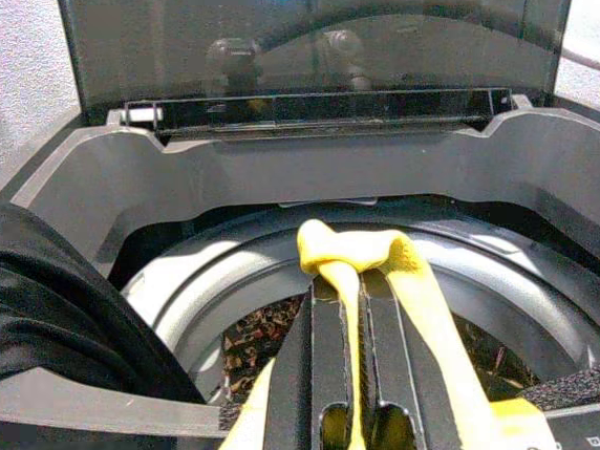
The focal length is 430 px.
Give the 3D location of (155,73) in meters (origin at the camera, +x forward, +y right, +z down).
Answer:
(0.364, -0.125, -0.130)

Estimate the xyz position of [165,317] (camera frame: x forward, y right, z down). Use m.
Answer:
(0.376, -0.120, 0.082)

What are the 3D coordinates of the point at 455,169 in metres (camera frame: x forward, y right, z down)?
(0.412, 0.148, -0.053)

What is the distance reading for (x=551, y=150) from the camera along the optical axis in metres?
0.376

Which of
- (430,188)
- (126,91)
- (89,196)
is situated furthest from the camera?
(430,188)

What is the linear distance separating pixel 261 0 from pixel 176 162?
153 millimetres

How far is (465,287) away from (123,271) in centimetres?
35.3

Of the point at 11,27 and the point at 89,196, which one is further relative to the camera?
the point at 11,27

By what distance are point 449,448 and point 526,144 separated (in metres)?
0.384

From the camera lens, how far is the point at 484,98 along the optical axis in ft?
1.298

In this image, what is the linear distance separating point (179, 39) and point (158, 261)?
0.202m

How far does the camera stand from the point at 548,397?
0.148 meters

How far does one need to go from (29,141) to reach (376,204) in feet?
1.083

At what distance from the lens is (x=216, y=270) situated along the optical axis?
441mm

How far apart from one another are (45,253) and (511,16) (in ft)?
1.348

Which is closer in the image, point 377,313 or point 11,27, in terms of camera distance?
point 377,313

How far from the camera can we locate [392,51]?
390 millimetres

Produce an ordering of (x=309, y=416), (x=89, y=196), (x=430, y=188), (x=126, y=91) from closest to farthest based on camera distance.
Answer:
(x=309, y=416), (x=89, y=196), (x=126, y=91), (x=430, y=188)

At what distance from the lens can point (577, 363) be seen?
37.1 cm

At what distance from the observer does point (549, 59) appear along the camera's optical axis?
39.9 cm

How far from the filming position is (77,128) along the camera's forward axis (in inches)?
13.39

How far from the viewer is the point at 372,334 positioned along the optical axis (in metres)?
0.080

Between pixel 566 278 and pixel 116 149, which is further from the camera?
pixel 566 278
